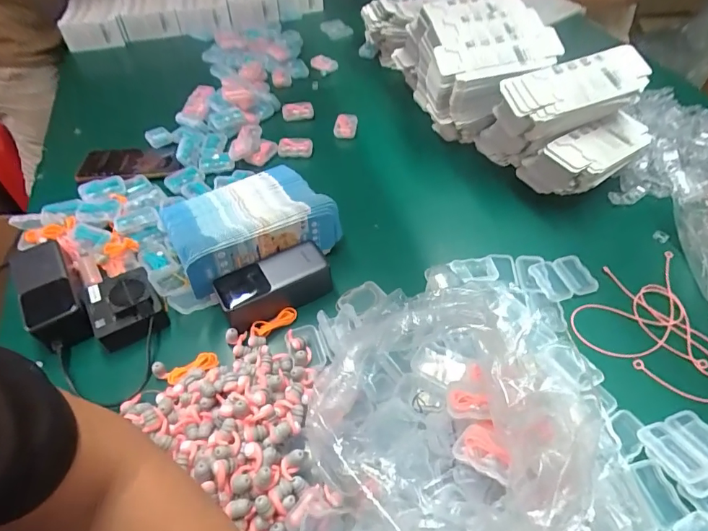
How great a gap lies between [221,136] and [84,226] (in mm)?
268

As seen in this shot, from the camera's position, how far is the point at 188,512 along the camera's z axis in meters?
0.282

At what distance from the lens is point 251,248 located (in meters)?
0.508

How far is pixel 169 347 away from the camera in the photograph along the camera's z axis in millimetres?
506

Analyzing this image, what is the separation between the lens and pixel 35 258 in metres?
0.540

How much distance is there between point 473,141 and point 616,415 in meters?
0.451

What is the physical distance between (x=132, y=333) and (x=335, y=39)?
0.789 metres

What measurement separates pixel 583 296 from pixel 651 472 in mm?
199

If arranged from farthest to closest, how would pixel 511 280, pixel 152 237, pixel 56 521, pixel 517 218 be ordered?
pixel 517 218 > pixel 152 237 > pixel 511 280 > pixel 56 521

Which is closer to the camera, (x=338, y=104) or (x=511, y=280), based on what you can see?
(x=511, y=280)

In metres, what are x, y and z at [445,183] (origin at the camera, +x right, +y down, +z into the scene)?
(0.160, -0.143, 0.762)

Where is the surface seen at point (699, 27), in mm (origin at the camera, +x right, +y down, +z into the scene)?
(1634, -1125, 2051)

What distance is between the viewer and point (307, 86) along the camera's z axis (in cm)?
86.9

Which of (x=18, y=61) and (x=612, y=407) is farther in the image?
(x=18, y=61)

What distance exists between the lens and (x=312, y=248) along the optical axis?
1.737 feet

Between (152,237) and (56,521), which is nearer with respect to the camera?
(56,521)

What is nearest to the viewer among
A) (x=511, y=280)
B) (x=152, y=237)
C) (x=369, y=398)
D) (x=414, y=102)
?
(x=369, y=398)

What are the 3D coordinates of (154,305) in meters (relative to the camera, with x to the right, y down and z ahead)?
(-0.228, 0.046, 0.504)

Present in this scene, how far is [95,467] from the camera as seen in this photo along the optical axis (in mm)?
264

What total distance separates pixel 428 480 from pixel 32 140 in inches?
57.20

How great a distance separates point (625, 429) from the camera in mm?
423

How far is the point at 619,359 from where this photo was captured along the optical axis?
47.9 cm

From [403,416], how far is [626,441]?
21.5cm
